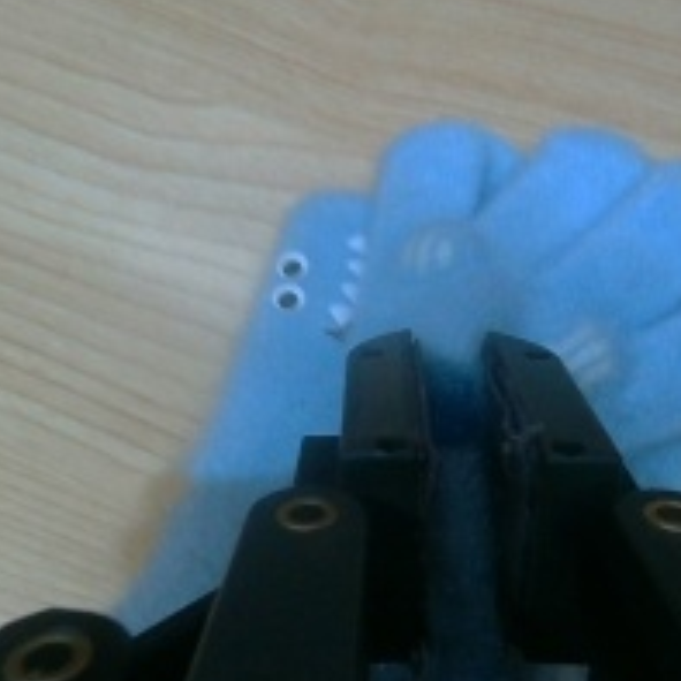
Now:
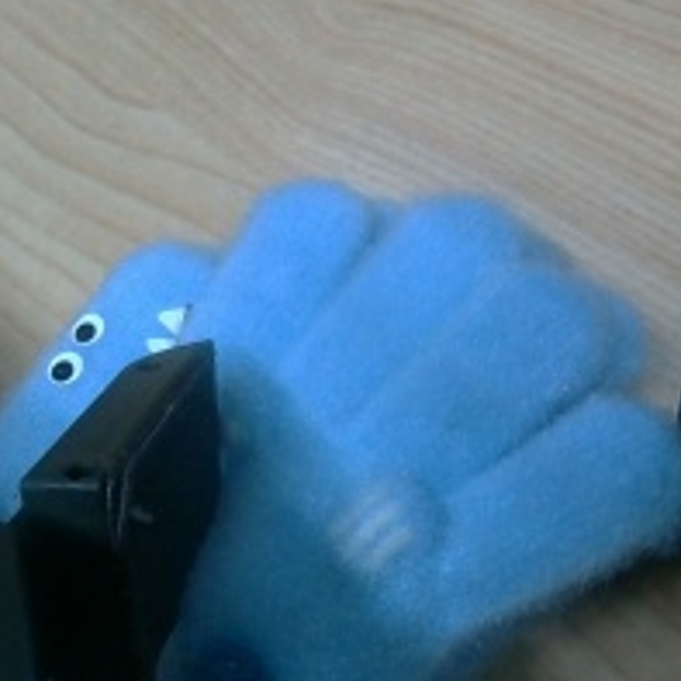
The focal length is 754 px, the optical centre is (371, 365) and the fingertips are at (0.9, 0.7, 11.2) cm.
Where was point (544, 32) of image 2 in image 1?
out of view
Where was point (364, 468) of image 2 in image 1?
[565, 313]
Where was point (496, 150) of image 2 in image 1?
[538, 84]
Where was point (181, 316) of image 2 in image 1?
[364, 241]
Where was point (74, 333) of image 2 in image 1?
[281, 270]
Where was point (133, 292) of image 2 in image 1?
[318, 229]
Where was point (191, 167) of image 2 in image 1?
[279, 147]
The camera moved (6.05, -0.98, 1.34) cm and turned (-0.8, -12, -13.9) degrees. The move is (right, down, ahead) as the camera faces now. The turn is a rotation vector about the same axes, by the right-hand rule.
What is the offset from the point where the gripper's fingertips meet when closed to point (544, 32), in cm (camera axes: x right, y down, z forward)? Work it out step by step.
In image 1: out of view, so can't triangulate
Depth by eye: about 14.7 cm
Right of the camera = (x - centre x) * depth / focal length = (544 - 371) * 14.7 / 754 = 3.4 cm
Down from the camera = (y - centre y) * depth / focal length = (32 - 365) * 14.7 / 754 = -6.5 cm
From the fingertips = (right, down, depth) - fingertips = (3.4, -6.5, 14.7) - (0.9, 0.7, 11.2) = (2.5, -7.2, 3.5) cm
Between the fingers? no
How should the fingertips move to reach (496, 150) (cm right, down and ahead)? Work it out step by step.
In image 1: (538, 84)
Lens distortion: small
Corrected for the turn = (538, 84) rotated by (0.8, 12, 13.9) degrees = (786, 121)
Disparity in x = 786 - 496 = 290 px
Pixels from centre = 786 - 371 = 415 px
Depth = (focal length * move right - pixels from centre * move ahead) / disparity = (754 * 6.05 - 415 * 1.34) / 290 = (4561.7 - 556.1) / 290 = 4005.6 / 290 = 13.8 cm
Right of the camera = (x - centre x) * depth / focal length = (496 - 371) * 13.8 / 754 = 2.3 cm
Down from the camera = (y - centre y) * depth / focal length = (150 - 365) * 13.8 / 754 = -3.9 cm
From the fingertips = (right, down, depth) - fingertips = (2.3, -3.9, 13.8) - (0.9, 0.7, 11.2) = (1.4, -4.6, 2.6) cm
Between the fingers? no
